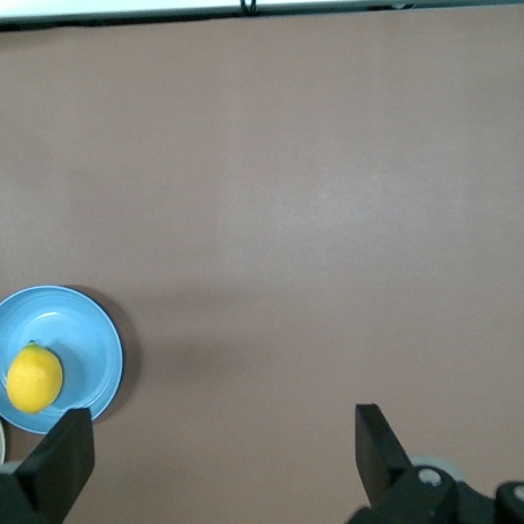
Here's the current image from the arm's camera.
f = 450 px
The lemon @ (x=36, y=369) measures 6.9 cm across.
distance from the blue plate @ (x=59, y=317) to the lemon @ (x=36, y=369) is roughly 7.6 cm
